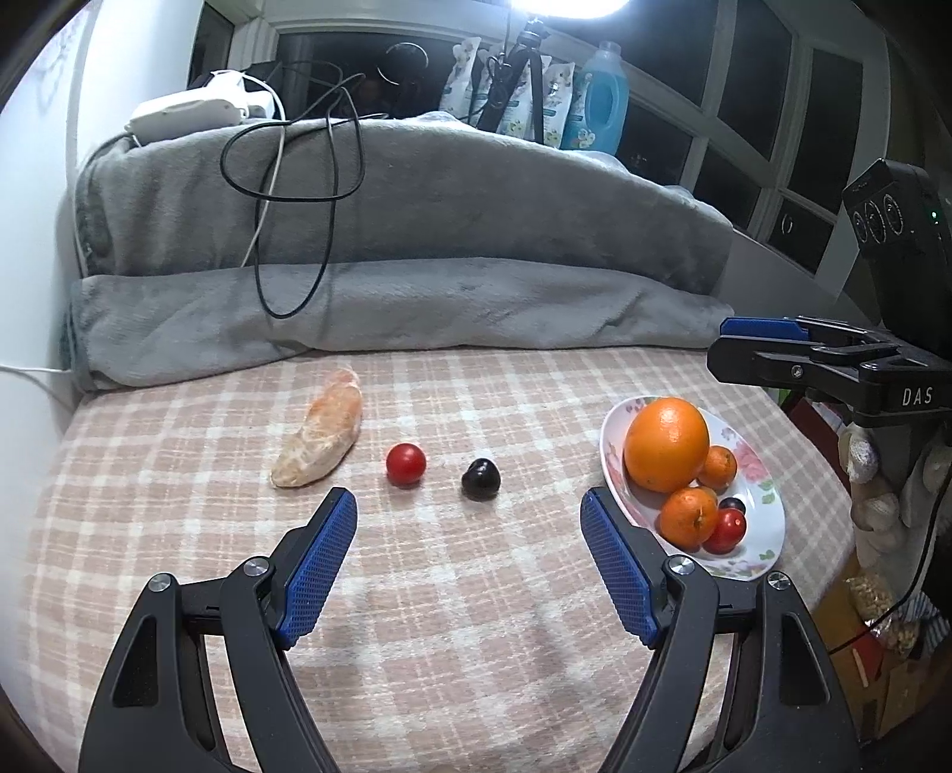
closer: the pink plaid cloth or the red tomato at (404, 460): pink plaid cloth
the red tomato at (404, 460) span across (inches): 1
